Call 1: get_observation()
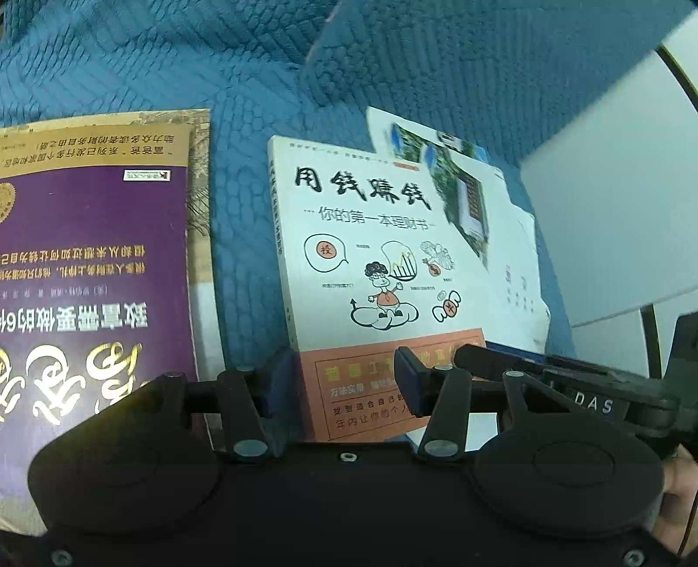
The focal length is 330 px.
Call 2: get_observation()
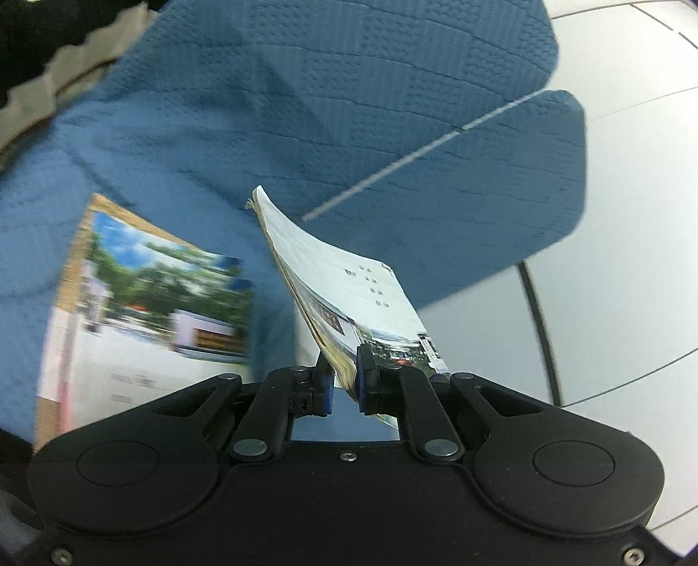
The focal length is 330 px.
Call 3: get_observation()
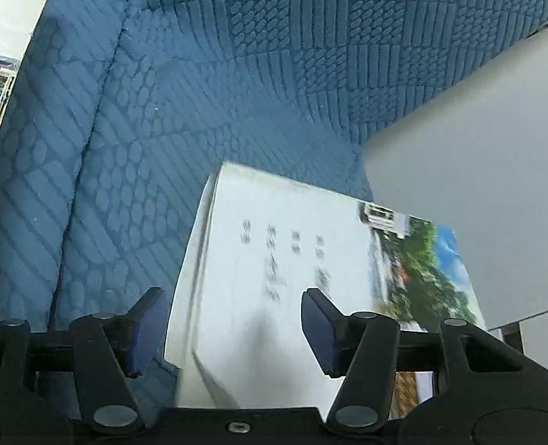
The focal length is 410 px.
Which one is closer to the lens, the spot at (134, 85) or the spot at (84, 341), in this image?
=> spot at (84, 341)
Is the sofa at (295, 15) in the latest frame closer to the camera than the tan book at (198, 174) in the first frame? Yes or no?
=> no
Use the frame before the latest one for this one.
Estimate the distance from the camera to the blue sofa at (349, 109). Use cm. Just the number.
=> 37.5
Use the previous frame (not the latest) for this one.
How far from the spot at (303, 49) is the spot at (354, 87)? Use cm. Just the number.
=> 7.9
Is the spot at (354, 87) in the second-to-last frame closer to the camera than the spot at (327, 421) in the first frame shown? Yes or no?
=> no
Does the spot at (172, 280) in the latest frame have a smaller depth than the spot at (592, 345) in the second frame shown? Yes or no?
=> yes
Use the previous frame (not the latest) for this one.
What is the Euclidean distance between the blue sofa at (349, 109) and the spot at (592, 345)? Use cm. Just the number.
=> 66.7
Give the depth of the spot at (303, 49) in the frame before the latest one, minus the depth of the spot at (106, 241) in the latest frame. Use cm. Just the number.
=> 9.6
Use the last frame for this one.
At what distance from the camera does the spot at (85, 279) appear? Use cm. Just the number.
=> 19.5
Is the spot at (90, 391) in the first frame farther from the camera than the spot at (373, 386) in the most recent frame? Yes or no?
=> yes
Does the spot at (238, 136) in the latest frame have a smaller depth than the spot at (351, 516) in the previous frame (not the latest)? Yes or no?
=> no
